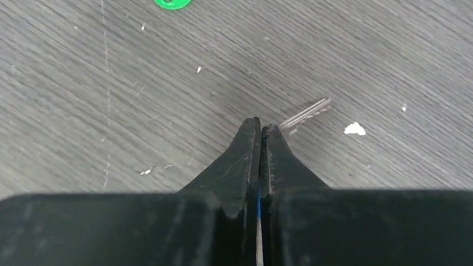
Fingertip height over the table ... 0.03 metres
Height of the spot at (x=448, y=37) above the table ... 0.00 metres
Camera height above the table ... 0.18 metres
